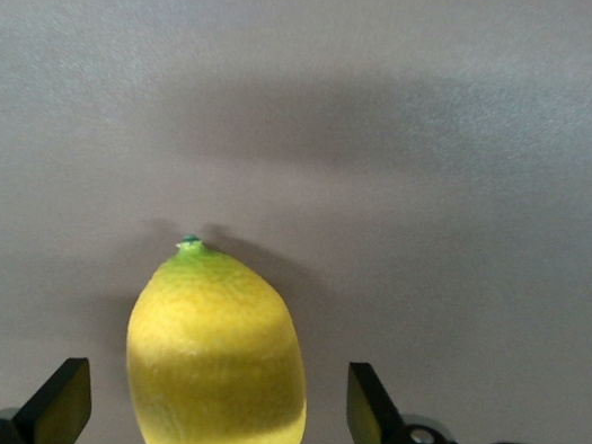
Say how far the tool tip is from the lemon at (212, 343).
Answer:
3.5 cm.
